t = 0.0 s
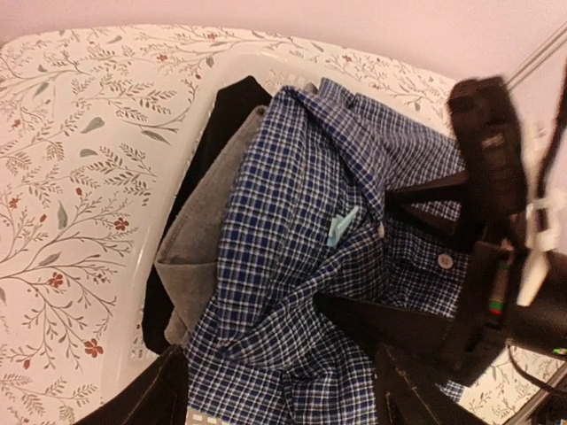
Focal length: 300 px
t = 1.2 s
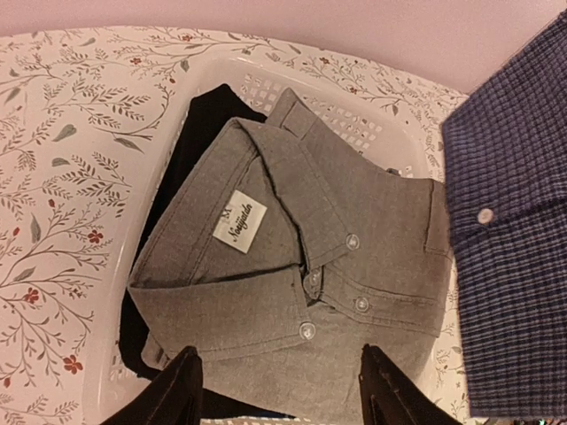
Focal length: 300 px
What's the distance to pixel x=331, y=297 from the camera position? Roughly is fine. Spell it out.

twenty-one centimetres

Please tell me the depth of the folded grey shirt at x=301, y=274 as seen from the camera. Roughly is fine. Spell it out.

twenty centimetres

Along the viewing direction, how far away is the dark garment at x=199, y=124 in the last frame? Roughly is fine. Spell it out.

twenty-one centimetres

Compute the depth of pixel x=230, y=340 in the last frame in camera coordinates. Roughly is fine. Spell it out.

sixteen centimetres

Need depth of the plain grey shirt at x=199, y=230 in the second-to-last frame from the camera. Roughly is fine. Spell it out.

sixteen centimetres

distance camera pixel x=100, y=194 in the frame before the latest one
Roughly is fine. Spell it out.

twenty-eight centimetres

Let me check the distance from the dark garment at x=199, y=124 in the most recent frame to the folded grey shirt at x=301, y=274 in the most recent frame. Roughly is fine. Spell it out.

thirteen centimetres

